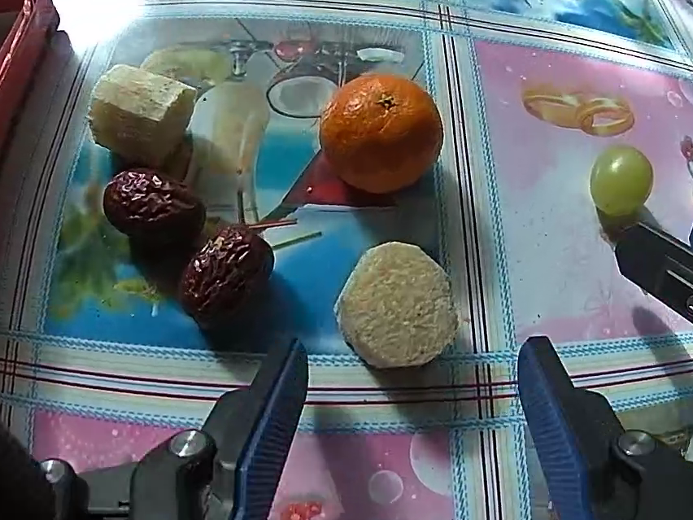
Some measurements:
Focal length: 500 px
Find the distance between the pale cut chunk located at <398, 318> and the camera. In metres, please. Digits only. 0.121
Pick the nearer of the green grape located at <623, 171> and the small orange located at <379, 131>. small orange
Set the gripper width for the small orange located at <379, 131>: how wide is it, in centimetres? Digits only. 3.5
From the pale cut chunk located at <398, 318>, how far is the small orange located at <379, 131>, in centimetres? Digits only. 5.1
